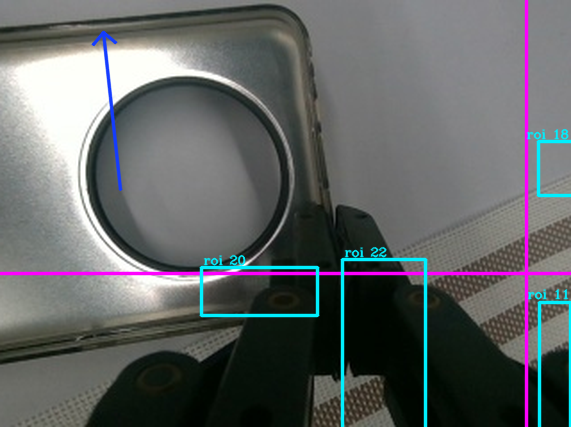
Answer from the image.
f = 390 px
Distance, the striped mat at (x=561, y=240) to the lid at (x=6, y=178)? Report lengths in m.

0.181

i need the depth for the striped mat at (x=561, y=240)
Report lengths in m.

0.145

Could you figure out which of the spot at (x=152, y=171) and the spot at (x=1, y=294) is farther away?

spot at (x=152, y=171)

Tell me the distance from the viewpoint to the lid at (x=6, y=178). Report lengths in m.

0.094

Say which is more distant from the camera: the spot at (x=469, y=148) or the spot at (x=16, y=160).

spot at (x=469, y=148)

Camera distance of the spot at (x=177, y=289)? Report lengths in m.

0.103

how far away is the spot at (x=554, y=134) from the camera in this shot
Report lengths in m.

0.144

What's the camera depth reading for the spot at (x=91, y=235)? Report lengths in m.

0.098

